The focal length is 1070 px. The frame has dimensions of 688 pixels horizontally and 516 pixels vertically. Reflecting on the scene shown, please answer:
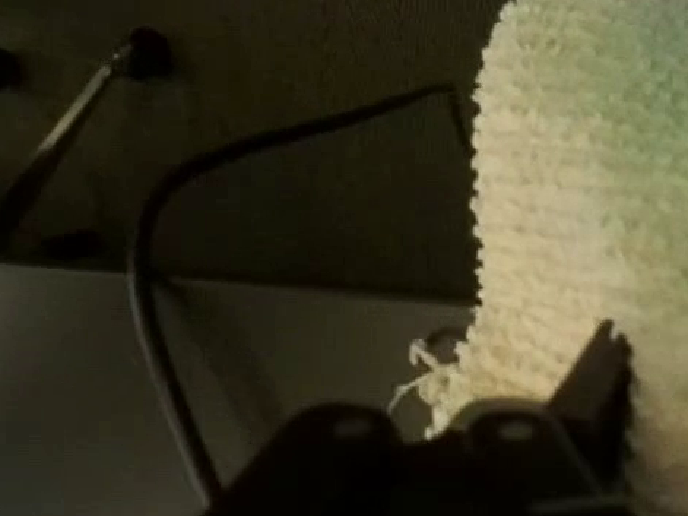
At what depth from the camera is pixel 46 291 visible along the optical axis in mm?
489

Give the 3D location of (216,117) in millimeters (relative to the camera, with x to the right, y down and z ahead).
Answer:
(-166, -188, 1455)

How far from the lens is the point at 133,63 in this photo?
1482mm

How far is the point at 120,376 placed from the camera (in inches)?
18.26

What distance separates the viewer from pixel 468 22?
116.3 centimetres

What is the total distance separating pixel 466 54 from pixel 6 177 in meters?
0.923

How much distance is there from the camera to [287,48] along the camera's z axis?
4.428 feet

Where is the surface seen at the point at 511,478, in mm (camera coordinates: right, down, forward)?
(18, 24, 114)

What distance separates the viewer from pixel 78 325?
0.478 m

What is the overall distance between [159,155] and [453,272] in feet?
1.684

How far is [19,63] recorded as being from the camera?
1728 millimetres

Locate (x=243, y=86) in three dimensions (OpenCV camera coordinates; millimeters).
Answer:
(-128, -223, 1412)

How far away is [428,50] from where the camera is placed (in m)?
1.202

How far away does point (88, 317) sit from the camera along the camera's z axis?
0.472 metres

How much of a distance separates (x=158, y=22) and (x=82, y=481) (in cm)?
109.6

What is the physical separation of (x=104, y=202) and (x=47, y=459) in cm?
116.7
